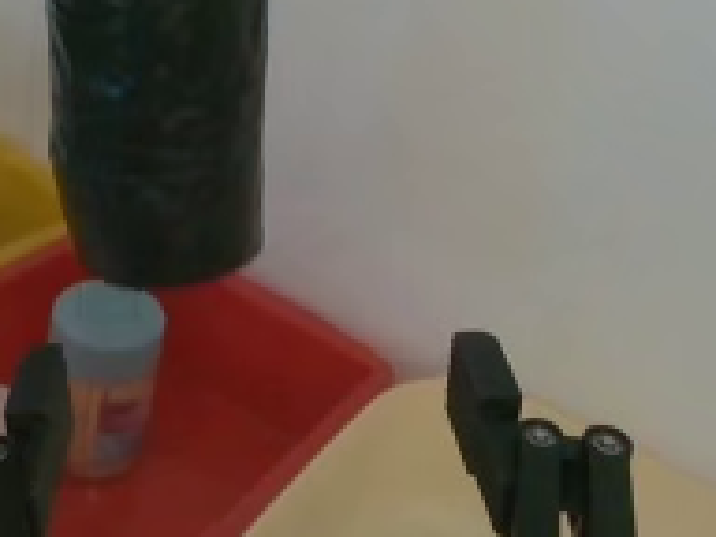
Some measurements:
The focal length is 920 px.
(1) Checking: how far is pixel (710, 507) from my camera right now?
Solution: 40.3 centimeters
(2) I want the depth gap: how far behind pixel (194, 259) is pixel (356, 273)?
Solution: 25.3 centimeters
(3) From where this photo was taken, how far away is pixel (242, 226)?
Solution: 21.1 centimeters
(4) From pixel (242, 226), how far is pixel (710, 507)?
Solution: 27.3 centimeters
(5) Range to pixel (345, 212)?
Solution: 44.9 centimeters
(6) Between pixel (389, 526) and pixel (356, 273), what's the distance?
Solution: 11.8 centimeters
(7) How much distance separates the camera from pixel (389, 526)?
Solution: 44.4 centimeters
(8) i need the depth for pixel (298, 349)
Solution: 44.9 centimeters
